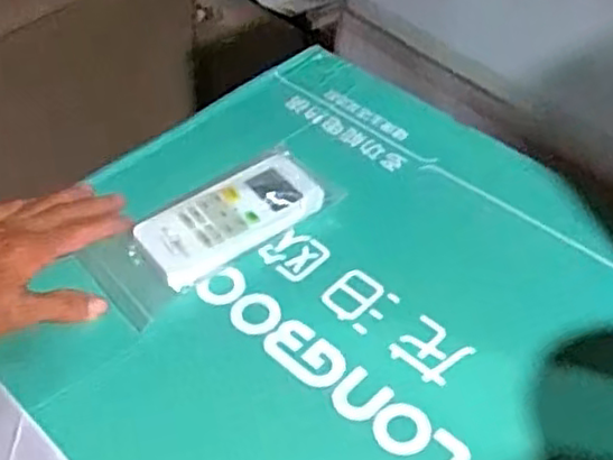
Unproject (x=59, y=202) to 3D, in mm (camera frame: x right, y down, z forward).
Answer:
(-167, -19, 507)

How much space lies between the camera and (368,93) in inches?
24.89

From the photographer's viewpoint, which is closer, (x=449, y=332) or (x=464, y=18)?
(x=449, y=332)

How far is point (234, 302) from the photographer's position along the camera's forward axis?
0.490 metres

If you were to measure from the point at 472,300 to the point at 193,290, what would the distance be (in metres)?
0.179

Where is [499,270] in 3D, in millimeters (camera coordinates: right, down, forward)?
(127, 27, 527)

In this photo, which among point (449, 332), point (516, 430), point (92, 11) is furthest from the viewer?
point (92, 11)

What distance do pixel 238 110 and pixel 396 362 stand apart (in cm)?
25.7

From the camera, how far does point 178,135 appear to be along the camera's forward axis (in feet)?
1.955

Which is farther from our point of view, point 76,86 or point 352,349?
point 76,86

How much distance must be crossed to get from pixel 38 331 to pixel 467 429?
25.7 cm

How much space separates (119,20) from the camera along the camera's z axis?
4.092ft

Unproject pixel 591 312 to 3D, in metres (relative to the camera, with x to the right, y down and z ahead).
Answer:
(0.175, 0.051, 0.495)

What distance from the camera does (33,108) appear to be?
1.332 metres

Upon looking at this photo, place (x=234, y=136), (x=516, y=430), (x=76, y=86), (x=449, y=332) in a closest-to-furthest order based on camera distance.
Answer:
(x=516, y=430) → (x=449, y=332) → (x=234, y=136) → (x=76, y=86)

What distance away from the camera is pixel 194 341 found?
18.61 inches

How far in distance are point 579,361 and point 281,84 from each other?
12.40 inches

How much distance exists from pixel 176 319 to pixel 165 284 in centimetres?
2.3

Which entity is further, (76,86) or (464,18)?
(76,86)

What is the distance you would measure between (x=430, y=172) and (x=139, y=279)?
240 mm

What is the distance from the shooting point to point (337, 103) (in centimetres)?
62.7

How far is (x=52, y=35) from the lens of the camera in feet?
3.953

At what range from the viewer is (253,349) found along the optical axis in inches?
18.49
